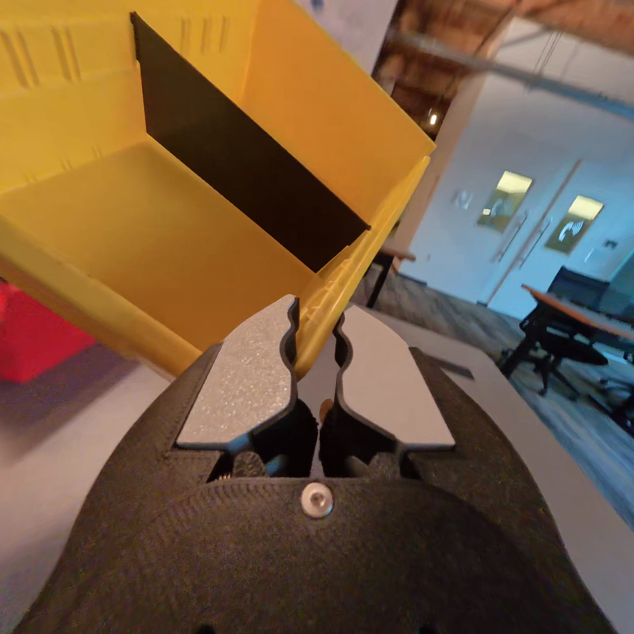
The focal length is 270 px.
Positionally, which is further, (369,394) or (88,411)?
(88,411)

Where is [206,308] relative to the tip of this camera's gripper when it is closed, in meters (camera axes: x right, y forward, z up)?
(-0.079, 0.046, -0.002)

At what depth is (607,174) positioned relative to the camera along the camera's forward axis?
3.713 m

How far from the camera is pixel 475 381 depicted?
1.730ft

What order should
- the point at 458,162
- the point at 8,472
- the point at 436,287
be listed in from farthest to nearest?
the point at 436,287, the point at 458,162, the point at 8,472

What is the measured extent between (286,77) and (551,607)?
356 mm

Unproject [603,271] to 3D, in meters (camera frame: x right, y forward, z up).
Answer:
(4.552, 4.232, 0.722)

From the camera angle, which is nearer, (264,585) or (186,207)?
(264,585)

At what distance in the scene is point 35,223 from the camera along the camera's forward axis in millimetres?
163

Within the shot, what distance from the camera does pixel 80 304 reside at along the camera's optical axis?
10.9cm

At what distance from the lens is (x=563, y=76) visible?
338.1cm

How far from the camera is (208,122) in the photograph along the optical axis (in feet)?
0.609

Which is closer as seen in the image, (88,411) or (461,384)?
(88,411)

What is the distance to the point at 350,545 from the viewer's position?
0.044 meters

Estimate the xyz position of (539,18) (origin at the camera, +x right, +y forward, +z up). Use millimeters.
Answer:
(2360, 2823, 3162)

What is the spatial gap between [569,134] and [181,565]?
555.4cm

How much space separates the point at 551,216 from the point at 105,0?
18.027 feet

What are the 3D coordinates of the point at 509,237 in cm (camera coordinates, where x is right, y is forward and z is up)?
(305.6, 422.6, 125.6)

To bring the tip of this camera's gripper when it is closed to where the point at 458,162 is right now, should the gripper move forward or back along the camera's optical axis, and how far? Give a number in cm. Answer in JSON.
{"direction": "forward", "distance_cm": 385.1}

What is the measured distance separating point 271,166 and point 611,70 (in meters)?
5.619

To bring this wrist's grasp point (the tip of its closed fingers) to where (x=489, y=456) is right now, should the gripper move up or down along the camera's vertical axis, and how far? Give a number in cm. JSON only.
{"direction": "down", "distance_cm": 4.0}

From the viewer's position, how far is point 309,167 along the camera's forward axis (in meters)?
0.294

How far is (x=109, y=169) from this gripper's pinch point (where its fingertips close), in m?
0.190

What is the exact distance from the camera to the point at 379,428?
67 mm

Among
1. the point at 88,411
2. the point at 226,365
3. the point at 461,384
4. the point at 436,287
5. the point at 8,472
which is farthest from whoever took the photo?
the point at 436,287

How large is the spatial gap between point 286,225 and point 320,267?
4.6 centimetres

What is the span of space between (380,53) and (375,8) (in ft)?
20.371
